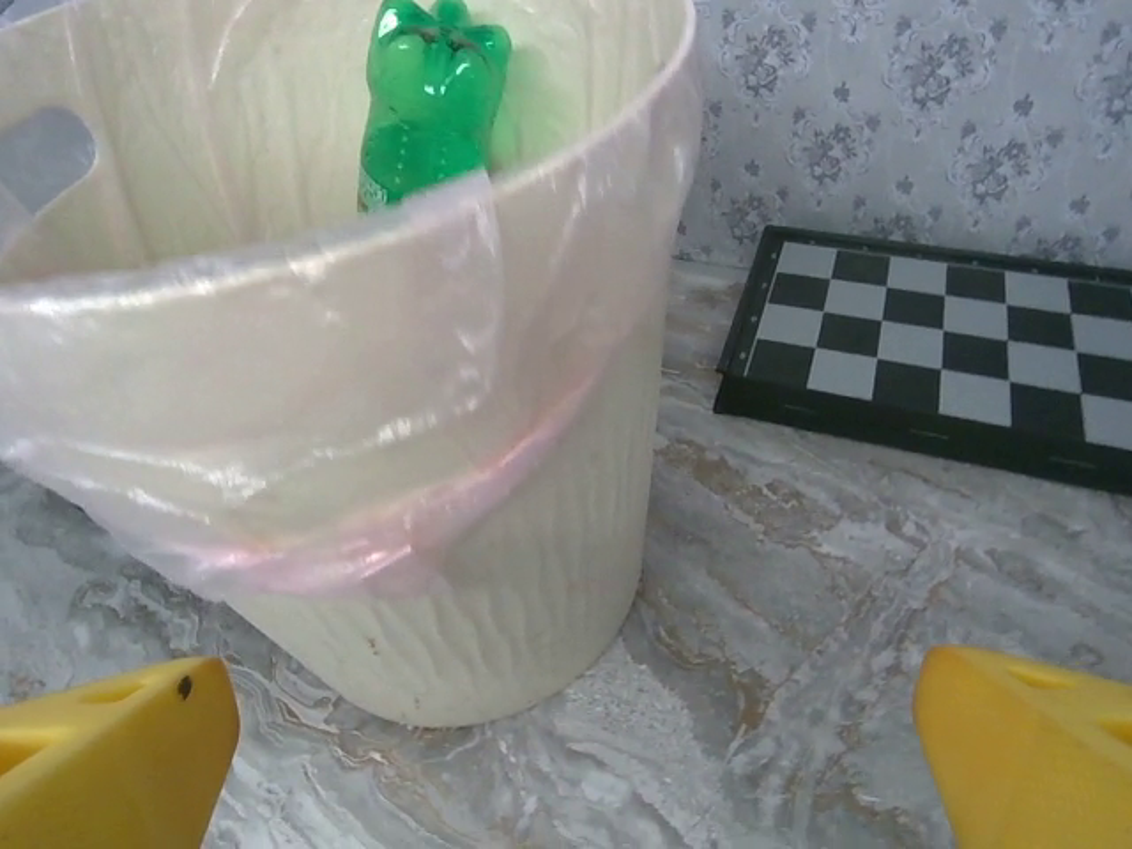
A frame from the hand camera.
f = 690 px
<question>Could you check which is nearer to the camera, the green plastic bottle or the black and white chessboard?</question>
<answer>the green plastic bottle</answer>
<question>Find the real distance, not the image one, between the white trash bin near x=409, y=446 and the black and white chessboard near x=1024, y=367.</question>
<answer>approximately 43.3cm</answer>
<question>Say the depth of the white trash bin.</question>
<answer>approximately 16.5cm</answer>
